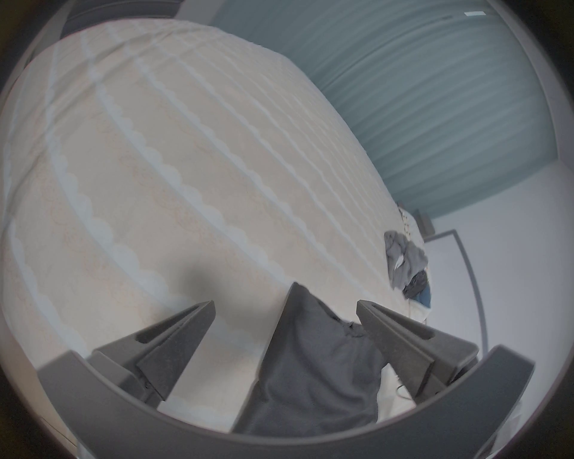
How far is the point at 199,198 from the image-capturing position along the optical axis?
0.437ft

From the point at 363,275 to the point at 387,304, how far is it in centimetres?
16.4

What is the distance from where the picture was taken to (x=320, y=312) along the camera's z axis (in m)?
0.16

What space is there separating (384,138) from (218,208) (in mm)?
1513

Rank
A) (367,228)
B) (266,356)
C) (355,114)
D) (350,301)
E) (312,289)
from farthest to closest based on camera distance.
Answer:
(355,114), (367,228), (350,301), (312,289), (266,356)

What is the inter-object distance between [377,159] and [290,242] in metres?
1.48

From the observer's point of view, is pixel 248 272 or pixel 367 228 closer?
pixel 248 272

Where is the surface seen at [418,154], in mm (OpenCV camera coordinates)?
(1160, -665, 1018)

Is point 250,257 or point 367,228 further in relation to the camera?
point 367,228

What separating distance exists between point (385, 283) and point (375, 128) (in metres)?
1.30

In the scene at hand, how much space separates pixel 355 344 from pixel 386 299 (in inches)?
9.65

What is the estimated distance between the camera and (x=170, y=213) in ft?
0.37

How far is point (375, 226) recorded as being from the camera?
1.519 feet

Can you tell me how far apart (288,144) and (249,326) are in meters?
0.29

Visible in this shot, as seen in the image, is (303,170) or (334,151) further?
(334,151)

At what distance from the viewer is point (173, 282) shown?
0.10 meters

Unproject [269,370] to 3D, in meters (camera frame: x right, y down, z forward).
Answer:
(-0.015, 0.124, 0.108)

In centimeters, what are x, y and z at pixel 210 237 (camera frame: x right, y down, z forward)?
(-6.8, 0.6, 13.0)

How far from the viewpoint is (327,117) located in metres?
0.57

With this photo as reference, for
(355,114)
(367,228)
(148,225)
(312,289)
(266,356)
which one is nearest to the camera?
(148,225)

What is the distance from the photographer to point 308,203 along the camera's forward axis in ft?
0.81

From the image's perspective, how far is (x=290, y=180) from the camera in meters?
0.23

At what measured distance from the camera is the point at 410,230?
0.97 meters
